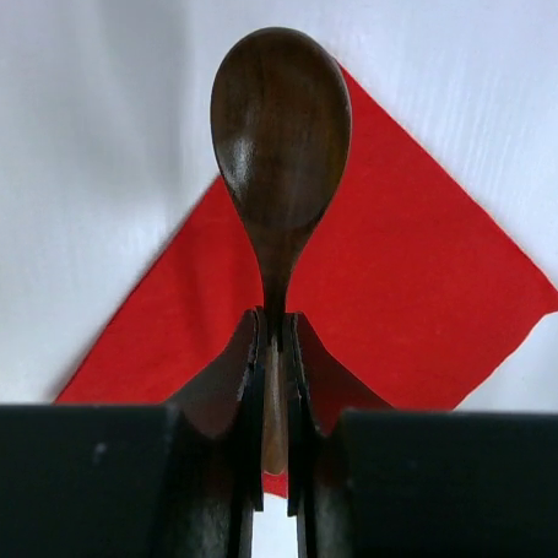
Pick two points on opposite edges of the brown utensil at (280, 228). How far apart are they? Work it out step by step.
Real span ≈ 10.6 cm
Opposite edges: (280, 28), (280, 471)
Apparent span = 471 − 28 = 443 px
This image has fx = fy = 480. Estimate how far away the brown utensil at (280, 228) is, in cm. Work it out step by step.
Depth = focal length × real span ÷ apparent span = 480 × 10.6 ÷ 443 = 11.5 cm
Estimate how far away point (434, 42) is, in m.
0.19
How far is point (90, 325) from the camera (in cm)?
20.7
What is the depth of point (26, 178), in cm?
17.3
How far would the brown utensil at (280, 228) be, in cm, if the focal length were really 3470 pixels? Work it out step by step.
Depth = focal length × real span ÷ apparent span = 3470 × 10.6 ÷ 443 = 83.0 cm
